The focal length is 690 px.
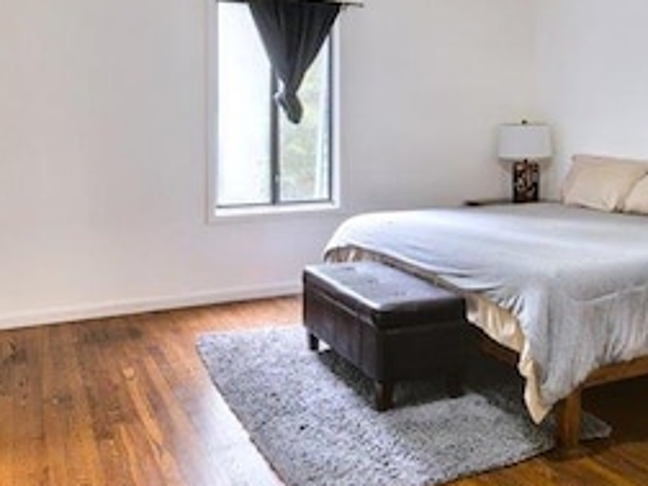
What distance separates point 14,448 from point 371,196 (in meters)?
2.89

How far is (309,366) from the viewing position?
3460 millimetres

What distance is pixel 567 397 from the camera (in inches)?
99.1

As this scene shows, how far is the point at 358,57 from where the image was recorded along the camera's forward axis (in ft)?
15.8

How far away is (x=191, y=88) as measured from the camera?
443 centimetres

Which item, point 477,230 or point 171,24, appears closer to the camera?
point 477,230

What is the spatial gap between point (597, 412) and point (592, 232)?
881mm

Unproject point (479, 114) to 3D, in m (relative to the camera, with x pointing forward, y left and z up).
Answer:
(5.30, -1.25, 1.04)

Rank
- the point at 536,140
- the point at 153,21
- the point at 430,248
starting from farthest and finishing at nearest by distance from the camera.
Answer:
the point at 536,140
the point at 153,21
the point at 430,248

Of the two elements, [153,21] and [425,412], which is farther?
[153,21]

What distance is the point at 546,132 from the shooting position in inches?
199

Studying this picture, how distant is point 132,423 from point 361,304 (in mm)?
1010

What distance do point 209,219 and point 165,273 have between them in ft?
1.39

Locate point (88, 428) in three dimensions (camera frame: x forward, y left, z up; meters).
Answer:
(2.95, 0.89, -0.68)

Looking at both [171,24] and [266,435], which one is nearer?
[266,435]

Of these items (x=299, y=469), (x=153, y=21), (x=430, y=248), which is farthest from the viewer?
(x=153, y=21)

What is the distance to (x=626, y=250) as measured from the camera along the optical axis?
2798 mm

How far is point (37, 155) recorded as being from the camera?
419 centimetres

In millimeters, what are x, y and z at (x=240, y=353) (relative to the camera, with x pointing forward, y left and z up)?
(3681, 398, -523)

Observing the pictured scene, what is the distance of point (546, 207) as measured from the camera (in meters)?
4.55

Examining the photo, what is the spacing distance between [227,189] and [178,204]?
1.22 ft

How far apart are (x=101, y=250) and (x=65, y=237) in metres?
0.22

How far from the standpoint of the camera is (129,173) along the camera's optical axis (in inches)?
173
